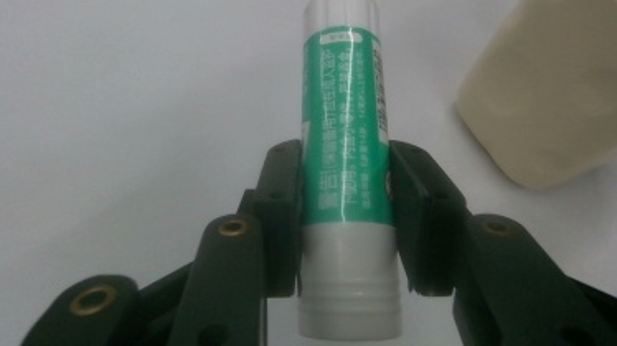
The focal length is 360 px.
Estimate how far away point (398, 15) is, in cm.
28.5
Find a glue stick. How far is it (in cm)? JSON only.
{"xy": [350, 294], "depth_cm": 7.8}
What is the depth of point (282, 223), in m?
0.073
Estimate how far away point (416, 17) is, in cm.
28.7
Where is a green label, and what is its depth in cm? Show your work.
Pixel: (345, 124)
Endpoints: (348, 27), (348, 221)
Size in pixels = 221 - 27 = 194 px
True size ≈ 5.1 cm
Distance = focal length × true size / size in pixels = 360 × 5.1 / 194 = 9.5 cm
